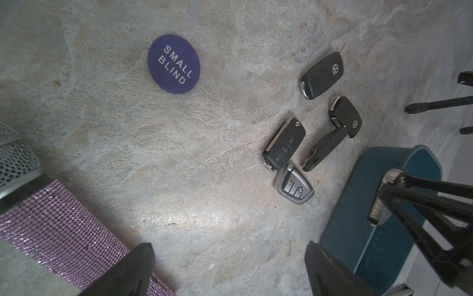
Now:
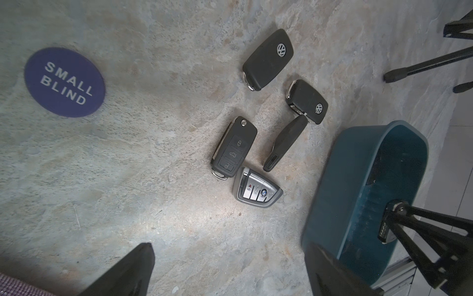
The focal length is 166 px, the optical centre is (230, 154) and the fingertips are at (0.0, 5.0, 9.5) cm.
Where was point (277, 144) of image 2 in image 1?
[319, 147]
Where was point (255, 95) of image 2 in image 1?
[305, 103]
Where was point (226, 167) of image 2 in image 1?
[277, 159]
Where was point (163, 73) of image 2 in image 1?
[243, 70]
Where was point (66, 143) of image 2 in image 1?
[161, 113]
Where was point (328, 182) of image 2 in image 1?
[350, 192]
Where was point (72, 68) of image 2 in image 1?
[182, 53]
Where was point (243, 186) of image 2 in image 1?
[285, 180]
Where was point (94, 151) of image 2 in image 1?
[179, 125]
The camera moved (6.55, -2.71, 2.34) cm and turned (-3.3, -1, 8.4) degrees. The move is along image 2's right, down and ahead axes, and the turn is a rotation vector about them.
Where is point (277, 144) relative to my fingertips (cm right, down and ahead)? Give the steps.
Same point in image 1: (319, 147)
Lens distortion: small
Corrected for the turn = (319, 147) rotated by (3.3, 1, -8.4) degrees = (321, 124)
Disparity in x = 321 − 277 = 44 px
Pixels from centre = 321 − 230 = 91 px
Depth = (focal length × move right − pixels from centre × move ahead) ÷ disparity = (166 × 6.55 − 91 × 2.34) ÷ 44 = (1087.3 − 212.94) ÷ 44 = 874.36 ÷ 44 = 19.9 cm
Right of the camera = (x − centre x) × depth ÷ focal length = (277 − 230) × 19.9 ÷ 166 = 5.6 cm
Down from the camera = (y − centre y) × depth ÷ focal length = (144 − 154) × 19.9 ÷ 166 = -1.2 cm
Offset = (right, down, depth) − fingertips = (5.6, -1.2, 19.9) − (0.0, 5.0, 9.5) = (5.6, -6.2, 10.4) cm
Would the fingertips close on that exact spot? no
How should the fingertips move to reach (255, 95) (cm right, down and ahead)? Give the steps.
Same point in image 1: (305, 103)
Lens distortion: small
Corrected for the turn = (305, 103) rotated by (3.3, 1, -8.4) degrees = (301, 81)
Disparity in x = 301 − 255 = 46 px
Pixels from centre = 301 − 230 = 71 px
Depth = (focal length × move right − pixels from centre × move ahead) ÷ disparity = (166 × 6.55 − 71 × 2.34) ÷ 46 = (1087.3 − 166.14) ÷ 46 = 921.16 ÷ 46 = 20.0 cm
Right of the camera ≈ 3.0 cm
Down from the camera ≈ -6.7 cm
Offset = (right, down, depth) − fingertips = (3.0, -6.7, 20.0) − (0.0, 5.0, 9.5) = (3.0, -11.7, 10.5) cm
Would the fingertips close on that exact spot? no
